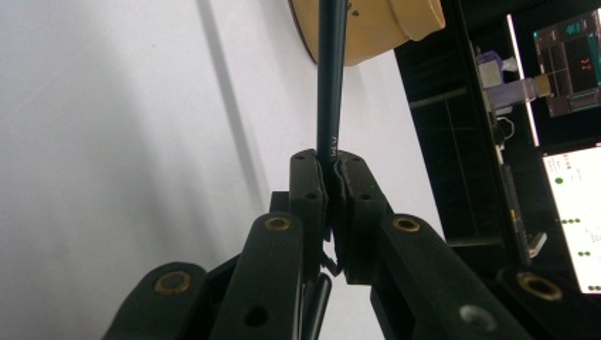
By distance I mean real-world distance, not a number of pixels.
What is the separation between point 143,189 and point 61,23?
5.2cm

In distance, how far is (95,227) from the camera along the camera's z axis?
0.084 metres

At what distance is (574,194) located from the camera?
4.121 feet

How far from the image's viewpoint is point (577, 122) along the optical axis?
1.239 meters

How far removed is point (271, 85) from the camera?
6.46 inches

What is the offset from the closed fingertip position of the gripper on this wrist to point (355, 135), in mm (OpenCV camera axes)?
(34, -33, 127)

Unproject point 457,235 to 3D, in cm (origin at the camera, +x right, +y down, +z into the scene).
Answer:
(80.3, 34.0, 157.0)

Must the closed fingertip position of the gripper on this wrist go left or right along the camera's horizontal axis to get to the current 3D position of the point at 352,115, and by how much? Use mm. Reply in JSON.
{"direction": "right", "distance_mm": 32}

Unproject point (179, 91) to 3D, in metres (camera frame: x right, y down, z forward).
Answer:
(-0.045, -0.029, 0.115)

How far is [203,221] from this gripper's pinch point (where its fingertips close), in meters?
0.046

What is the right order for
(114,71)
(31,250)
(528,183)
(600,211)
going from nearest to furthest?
(31,250)
(114,71)
(600,211)
(528,183)

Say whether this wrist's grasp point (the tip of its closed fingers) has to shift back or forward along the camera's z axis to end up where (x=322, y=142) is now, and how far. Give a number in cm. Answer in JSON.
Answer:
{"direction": "back", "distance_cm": 2.6}

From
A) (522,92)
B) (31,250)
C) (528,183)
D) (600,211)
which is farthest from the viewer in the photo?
(528,183)

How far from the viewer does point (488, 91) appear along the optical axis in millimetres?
1101

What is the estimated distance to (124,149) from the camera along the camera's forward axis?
0.094m

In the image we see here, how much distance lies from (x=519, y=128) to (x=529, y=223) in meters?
0.460

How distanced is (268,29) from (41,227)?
0.143 meters

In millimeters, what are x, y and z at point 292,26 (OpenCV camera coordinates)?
(-5, -91, 196)

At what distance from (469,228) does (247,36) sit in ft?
5.479

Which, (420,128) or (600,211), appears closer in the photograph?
(600,211)

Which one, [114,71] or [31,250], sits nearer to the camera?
[31,250]

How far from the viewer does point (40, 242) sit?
74 mm

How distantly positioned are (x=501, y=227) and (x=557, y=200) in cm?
50.7

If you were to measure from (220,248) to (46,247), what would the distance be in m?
0.054

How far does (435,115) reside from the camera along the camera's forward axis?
153.1 centimetres

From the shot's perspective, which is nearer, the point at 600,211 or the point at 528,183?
the point at 600,211

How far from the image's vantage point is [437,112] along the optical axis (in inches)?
60.08
